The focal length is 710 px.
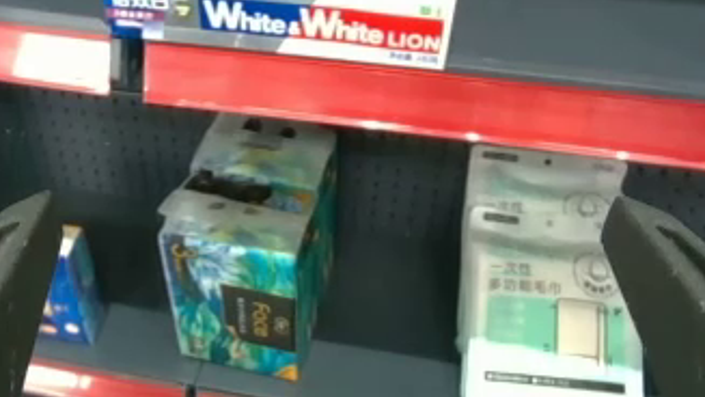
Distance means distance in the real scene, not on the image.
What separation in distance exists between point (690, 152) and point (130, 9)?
14.14 inches

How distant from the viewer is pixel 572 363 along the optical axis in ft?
2.317

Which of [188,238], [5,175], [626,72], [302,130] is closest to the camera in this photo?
[626,72]

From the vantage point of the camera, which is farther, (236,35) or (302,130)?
(302,130)

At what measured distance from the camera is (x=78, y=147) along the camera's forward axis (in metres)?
0.895

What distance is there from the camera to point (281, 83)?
46.4 centimetres

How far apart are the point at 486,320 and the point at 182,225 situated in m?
0.317

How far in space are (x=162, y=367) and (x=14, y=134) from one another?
0.404 m

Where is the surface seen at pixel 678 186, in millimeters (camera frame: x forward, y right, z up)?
(841, 367, 11)

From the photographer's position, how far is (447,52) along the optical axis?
463 mm

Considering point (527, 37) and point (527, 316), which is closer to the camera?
point (527, 37)

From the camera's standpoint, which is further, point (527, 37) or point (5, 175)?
point (5, 175)

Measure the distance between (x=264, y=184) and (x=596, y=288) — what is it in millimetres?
351

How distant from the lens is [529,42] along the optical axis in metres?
0.481

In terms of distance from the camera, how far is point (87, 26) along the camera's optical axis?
0.463 meters

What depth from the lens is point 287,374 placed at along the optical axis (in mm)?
717

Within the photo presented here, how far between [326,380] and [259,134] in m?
0.266

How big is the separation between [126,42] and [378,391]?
435mm

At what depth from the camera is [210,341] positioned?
2.313 feet

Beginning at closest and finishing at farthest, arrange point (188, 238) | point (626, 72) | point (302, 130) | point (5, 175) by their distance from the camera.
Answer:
point (626, 72), point (188, 238), point (302, 130), point (5, 175)

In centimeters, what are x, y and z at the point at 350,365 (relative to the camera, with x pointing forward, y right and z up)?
(74.8, -0.2, -17.9)

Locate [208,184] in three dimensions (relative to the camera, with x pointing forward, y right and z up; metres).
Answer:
(0.661, -0.136, 0.013)

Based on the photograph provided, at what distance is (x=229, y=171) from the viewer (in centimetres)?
68.2
